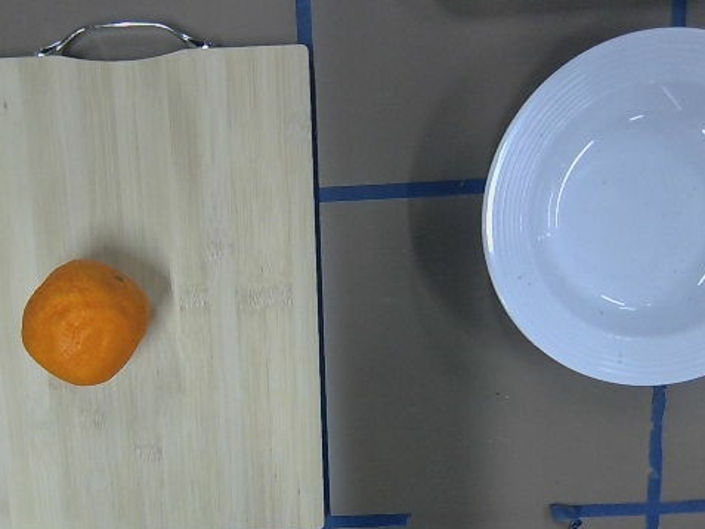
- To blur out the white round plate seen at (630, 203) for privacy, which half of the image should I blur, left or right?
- right
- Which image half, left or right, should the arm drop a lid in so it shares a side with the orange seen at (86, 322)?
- left
